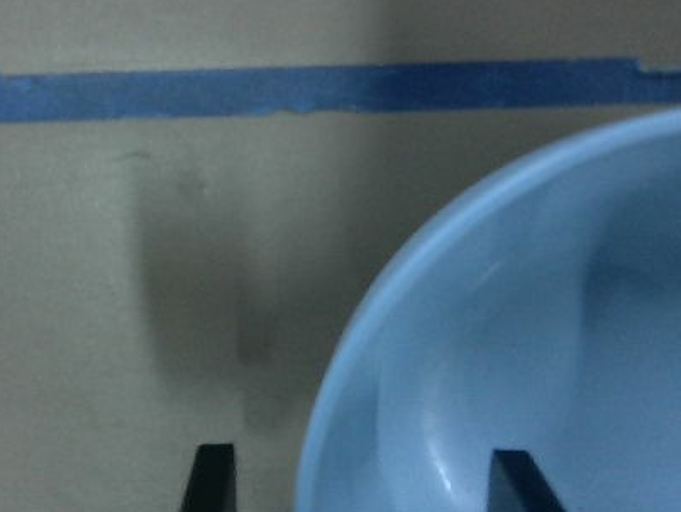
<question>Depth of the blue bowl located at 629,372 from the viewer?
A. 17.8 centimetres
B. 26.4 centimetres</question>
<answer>A</answer>
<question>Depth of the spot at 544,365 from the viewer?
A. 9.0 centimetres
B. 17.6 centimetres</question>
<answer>B</answer>
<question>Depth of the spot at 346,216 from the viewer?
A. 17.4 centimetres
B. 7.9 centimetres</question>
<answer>A</answer>
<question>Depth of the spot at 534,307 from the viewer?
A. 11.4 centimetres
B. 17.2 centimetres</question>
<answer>B</answer>
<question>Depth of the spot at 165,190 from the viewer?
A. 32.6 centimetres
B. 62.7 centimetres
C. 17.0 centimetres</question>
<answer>C</answer>
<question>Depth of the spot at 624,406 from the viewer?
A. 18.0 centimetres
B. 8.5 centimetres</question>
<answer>A</answer>
